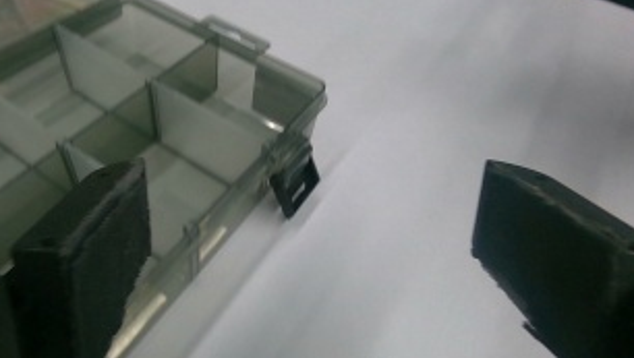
<question>Which one is farther, camera-wise: the box near (291, 100) or the surface at (376, 15)?</question>
<answer>surface at (376, 15)</answer>
<question>Which one is farther, camera-wise: the surface at (303, 185) or the surface at (30, 259)?</question>
<answer>surface at (303, 185)</answer>
<question>Which one is farther, camera-wise: the surface at (135, 100) or the surface at (278, 102)?</question>
<answer>surface at (278, 102)</answer>
